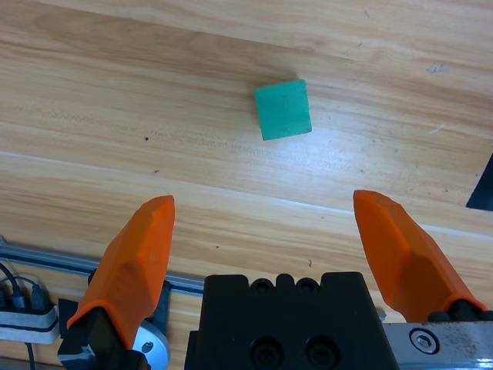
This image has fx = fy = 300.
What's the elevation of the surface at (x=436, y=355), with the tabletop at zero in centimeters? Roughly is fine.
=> 24 centimetres.
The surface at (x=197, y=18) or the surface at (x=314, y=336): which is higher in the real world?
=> The surface at (x=314, y=336).
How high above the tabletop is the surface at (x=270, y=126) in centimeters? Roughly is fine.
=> 4 centimetres.
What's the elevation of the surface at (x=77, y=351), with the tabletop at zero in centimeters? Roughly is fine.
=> 24 centimetres.
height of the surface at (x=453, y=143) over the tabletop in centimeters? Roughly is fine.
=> 0 centimetres.
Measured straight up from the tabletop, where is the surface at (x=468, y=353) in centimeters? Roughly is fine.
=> 24 centimetres.
